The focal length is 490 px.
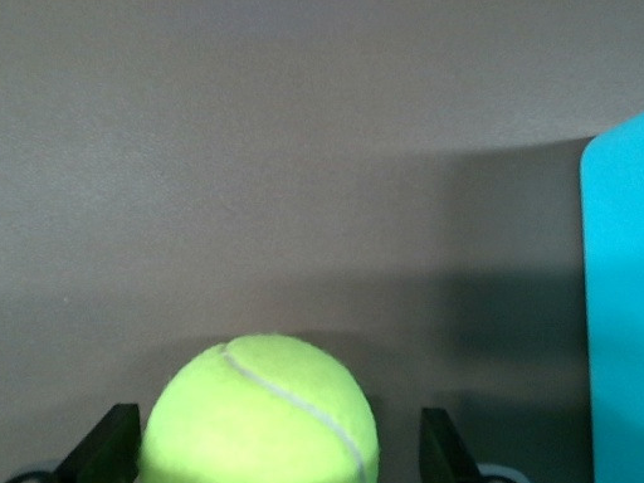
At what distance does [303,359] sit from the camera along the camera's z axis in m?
0.134

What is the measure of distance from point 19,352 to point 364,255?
4.83 inches

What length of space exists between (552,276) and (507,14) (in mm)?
96

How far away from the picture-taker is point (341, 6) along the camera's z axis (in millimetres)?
171

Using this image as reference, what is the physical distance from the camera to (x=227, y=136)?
0.552 feet

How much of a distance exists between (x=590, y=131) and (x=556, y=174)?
20mm

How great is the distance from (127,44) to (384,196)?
103 mm

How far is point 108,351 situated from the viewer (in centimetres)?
16.5

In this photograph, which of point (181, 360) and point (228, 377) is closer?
point (228, 377)

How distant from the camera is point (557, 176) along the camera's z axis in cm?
17.5

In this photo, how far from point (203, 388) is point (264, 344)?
0.020 meters

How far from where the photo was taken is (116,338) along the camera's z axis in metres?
0.166

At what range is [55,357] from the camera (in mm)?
164

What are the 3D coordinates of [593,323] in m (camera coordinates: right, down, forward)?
(0.096, 0.029, 0.173)

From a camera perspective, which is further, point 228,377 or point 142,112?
point 142,112

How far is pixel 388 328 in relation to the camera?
0.171m

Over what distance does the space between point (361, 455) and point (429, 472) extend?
0.024 meters

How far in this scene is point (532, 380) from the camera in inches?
6.88

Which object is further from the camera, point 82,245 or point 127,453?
point 82,245

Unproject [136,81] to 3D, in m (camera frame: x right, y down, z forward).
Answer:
(-0.064, -0.055, 0.167)

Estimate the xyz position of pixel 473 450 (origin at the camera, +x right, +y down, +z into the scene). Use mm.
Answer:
(54, 75, 173)
